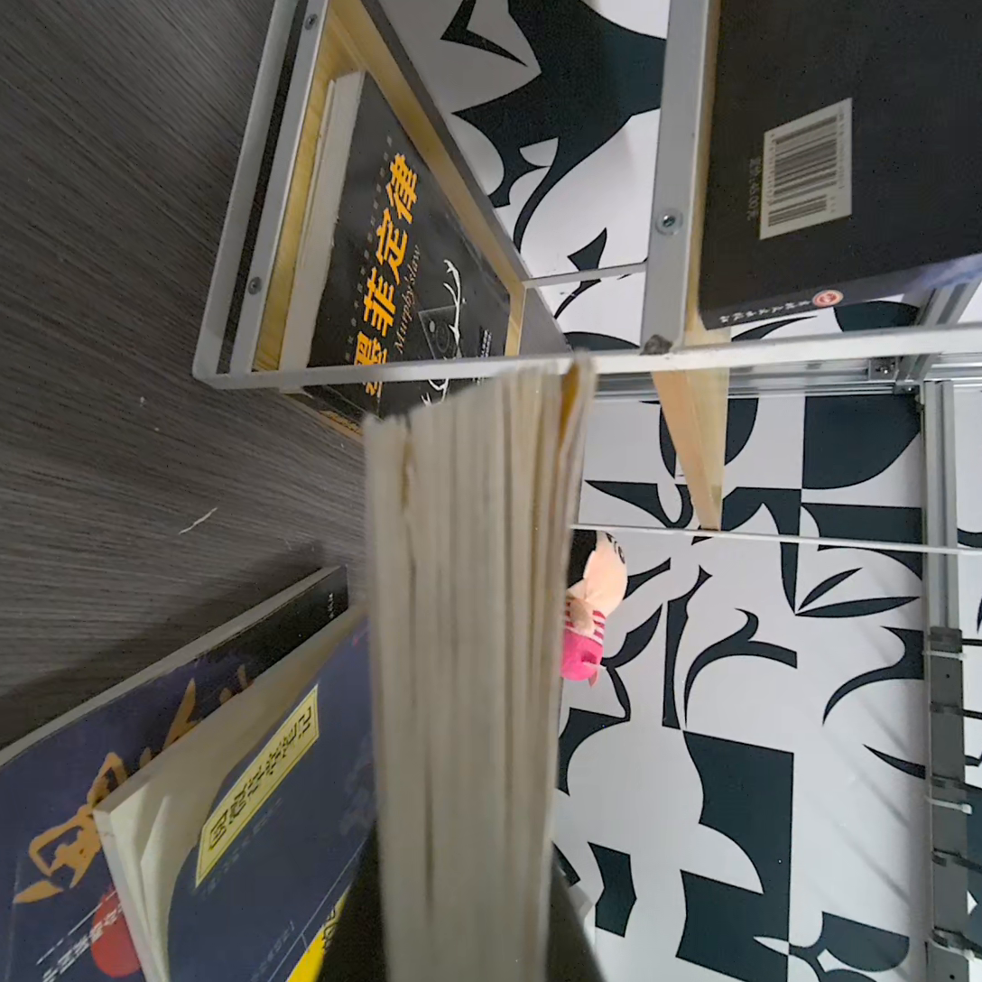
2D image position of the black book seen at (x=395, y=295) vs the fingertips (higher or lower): higher
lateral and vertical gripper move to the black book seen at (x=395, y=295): left by 2.5 cm, up by 3.5 cm
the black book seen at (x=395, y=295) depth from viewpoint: 32.0 cm
